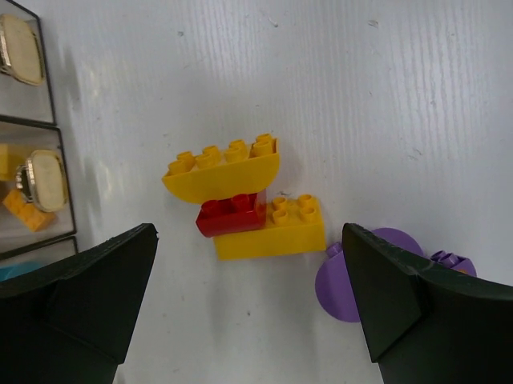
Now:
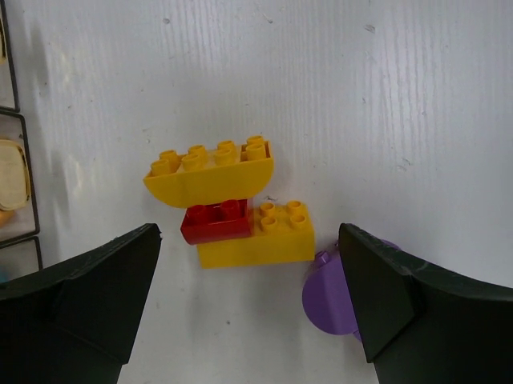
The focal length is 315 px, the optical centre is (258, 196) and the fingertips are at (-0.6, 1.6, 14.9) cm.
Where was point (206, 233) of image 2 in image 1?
[219, 226]
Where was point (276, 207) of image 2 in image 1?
[288, 201]
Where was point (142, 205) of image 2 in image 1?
[165, 203]
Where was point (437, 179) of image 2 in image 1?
[450, 168]
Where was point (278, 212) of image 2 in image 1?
[290, 205]
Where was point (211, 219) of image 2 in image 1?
[223, 212]
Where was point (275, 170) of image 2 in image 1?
[281, 164]
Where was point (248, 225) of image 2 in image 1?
[257, 217]
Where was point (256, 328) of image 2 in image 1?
[275, 318]
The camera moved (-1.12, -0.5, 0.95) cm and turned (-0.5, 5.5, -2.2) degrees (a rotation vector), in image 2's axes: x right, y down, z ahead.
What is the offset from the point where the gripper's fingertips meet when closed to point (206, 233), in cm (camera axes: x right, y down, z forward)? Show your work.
In image 1: (219, 226)
Lens distortion: small
Without the rotation = (219, 226) rotated by (0.5, -5.5, 2.2) degrees = (187, 222)
Disparity in x = 187 - 206 = -19 px
Pixels from centre = 187 - 258 = -71 px
Depth = (focal length * move right - pixels from centre * move ahead) / disparity = (315 * (-1.12) - (-71) * 0.95) / (-19) = (-352.8 - (-67.45)) / (-19) = -285.35 / (-19) = 15.0 cm
Right of the camera = (x - centre x) * depth / focal length = (206 - 258) * 15.0 / 315 = -2.5 cm
Down from the camera = (y - centre y) * depth / focal length = (233 - 196) * 15.0 / 315 = 1.8 cm
From the fingertips = (right, down, depth) - fingertips = (-2.5, 1.8, 15.0) - (-0.6, 1.6, 14.9) = (-1.9, 0.2, 0.1) cm
Would closing now pinch that exact spot? yes
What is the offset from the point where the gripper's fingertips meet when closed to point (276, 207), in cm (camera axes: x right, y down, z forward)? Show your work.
In image 1: (288, 201)
Lens distortion: small, but there's too little parallax to triangulate reliably
Estimated depth ~ 18.9 cm
Right of the camera = (x - centre x) * depth / focal length = (276 - 258) * 18.9 / 315 = 1.1 cm
Down from the camera = (y - centre y) * depth / focal length = (207 - 196) * 18.9 / 315 = 0.7 cm
From the fingertips = (right, down, depth) - fingertips = (1.1, 0.7, 18.9) - (-0.6, 1.6, 14.9) = (1.7, -0.9, 4.0) cm
Would closing now pinch that exact spot? no
